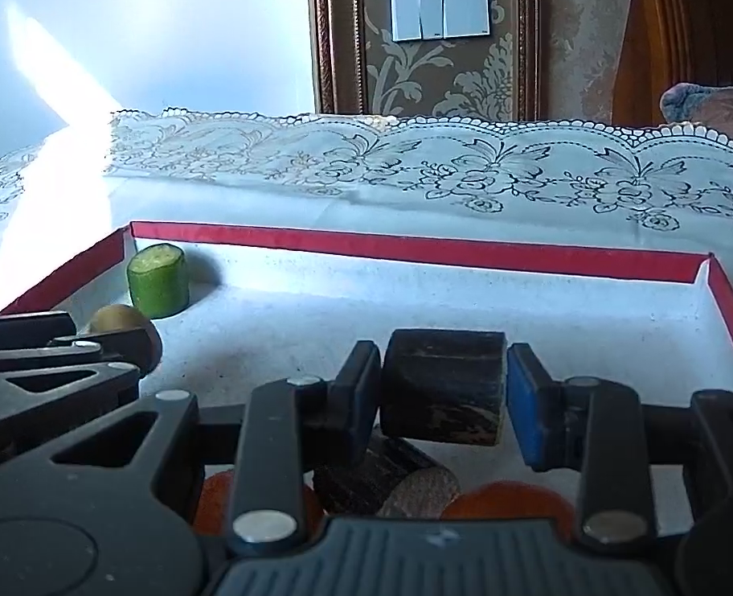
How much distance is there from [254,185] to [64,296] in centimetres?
21.1

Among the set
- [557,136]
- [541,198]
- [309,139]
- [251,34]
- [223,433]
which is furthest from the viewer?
[251,34]

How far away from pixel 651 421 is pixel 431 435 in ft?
0.224

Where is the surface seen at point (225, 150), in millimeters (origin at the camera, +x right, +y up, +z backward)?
(-138, 138, -557)

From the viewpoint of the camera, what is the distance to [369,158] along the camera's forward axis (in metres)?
0.507

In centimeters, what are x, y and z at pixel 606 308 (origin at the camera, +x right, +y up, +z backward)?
(10.9, -0.7, -26.1)

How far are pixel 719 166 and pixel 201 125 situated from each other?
1.757ft

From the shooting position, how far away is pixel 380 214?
0.397 m

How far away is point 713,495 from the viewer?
0.216ft

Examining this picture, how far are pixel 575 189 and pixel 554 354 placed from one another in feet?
0.705

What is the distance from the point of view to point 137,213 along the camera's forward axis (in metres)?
0.428

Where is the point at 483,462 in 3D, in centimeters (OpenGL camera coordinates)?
(3.9, -5.8, -20.1)

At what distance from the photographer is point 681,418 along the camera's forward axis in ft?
0.269

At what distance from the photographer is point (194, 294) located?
1.041 ft

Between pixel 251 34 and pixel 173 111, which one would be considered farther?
pixel 251 34

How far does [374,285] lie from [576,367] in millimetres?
106

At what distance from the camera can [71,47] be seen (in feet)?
2.514

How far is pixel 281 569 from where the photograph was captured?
55mm

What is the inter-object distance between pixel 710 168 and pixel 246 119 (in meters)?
0.486

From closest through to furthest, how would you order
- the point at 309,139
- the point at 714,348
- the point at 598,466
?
the point at 598,466 → the point at 714,348 → the point at 309,139

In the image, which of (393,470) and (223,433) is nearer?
(223,433)

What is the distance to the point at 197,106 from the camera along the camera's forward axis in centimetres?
86.0

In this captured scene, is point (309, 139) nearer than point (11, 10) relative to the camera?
Yes
